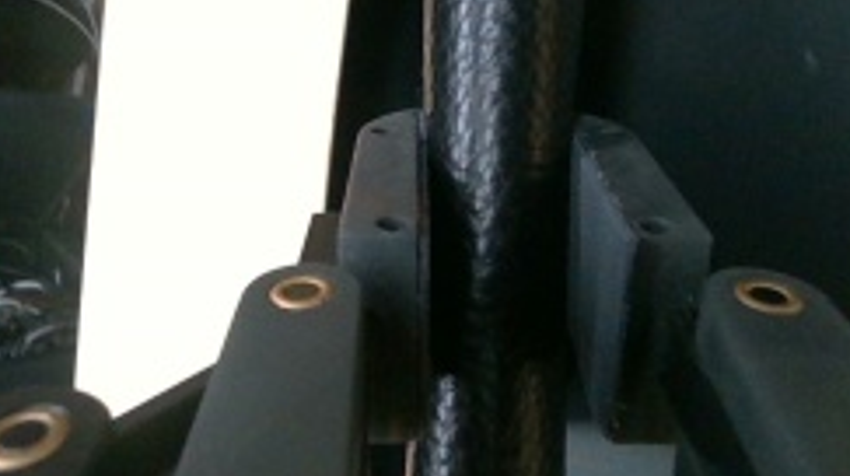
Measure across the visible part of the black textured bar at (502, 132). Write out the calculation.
Real size: about 1.8 cm
Edges: (431, 129), (567, 136)
Size in the image = sqrt((567 - 431)^2 + (136 - 129)^2) = 136 px
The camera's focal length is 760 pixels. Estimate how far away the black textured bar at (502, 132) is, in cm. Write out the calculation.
Distance from the camera = focal length * real size / size in the image = 760 * 1.8 / 136 = 10.1 cm
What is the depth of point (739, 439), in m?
0.060
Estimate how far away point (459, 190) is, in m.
0.096
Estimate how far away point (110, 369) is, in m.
0.356
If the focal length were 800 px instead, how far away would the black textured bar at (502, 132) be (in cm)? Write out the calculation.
Distance from the camera = focal length * real size / size in the image = 800 * 1.8 / 136 = 10.6 cm
